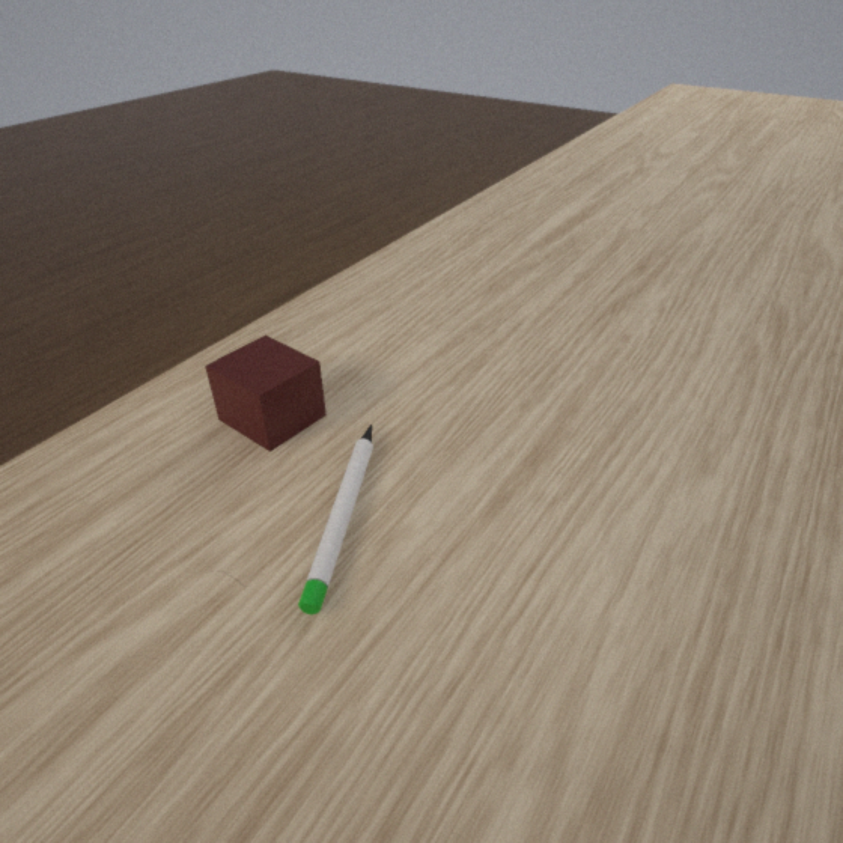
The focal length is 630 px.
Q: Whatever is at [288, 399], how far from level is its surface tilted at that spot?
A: 90°
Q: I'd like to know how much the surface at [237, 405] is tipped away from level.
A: 90°
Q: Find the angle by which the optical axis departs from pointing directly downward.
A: 52°
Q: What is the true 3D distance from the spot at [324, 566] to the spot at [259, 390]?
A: 9.0 centimeters
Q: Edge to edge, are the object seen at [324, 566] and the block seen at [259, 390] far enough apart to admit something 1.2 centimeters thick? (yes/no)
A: yes
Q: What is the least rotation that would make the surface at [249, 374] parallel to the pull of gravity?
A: 90°
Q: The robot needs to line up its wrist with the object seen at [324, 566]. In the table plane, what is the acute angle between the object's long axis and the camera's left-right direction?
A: 82°
